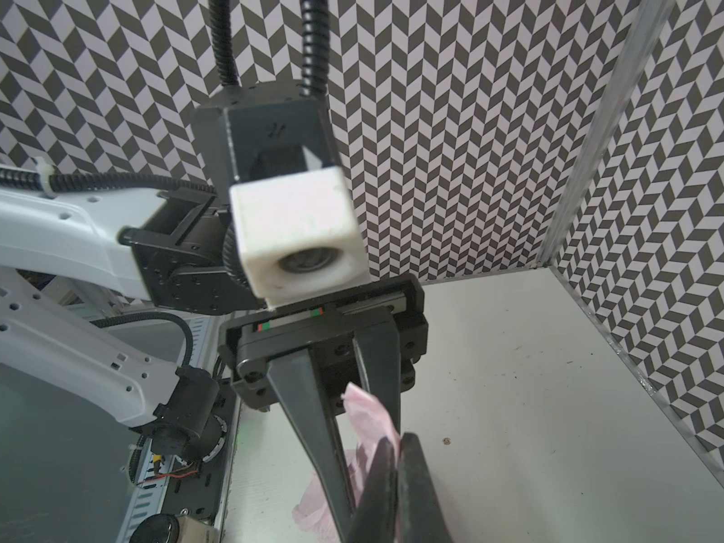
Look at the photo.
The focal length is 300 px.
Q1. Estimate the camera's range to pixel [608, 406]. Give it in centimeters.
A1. 47.5 centimeters

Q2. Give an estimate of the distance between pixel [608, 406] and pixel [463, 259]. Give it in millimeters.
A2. 391 millimeters

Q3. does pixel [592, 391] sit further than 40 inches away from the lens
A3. Nope

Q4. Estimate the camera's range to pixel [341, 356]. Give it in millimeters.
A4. 134 millimeters

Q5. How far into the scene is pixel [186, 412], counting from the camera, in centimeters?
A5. 37.8 centimeters

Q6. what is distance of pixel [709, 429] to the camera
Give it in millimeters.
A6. 412 millimeters

